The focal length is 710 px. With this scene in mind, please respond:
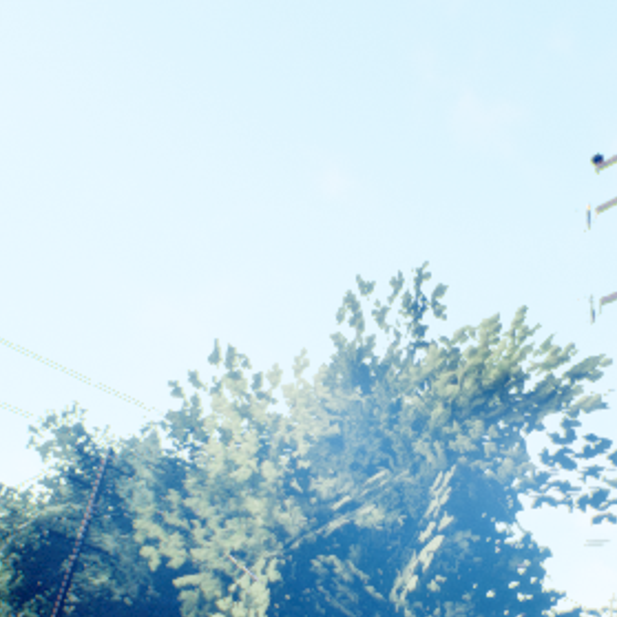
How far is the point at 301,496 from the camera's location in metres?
4.75

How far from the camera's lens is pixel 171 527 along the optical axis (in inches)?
2544

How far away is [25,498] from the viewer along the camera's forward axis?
70.0 m

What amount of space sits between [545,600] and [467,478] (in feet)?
4.64

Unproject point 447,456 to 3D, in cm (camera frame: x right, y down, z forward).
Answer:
(105, 114, 509)

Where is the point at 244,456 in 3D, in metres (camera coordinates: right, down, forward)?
(-0.40, 1.00, 4.59)

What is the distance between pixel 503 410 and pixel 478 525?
41.5 inches

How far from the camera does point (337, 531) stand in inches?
192

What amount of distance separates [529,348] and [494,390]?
512 mm

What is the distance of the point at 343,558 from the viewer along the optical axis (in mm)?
4488

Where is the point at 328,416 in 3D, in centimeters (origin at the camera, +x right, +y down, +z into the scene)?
(20, 102, 628)

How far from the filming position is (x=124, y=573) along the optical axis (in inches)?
2501

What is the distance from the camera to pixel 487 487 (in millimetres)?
5449

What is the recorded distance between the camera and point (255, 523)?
15.5 feet

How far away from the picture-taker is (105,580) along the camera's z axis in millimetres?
63022
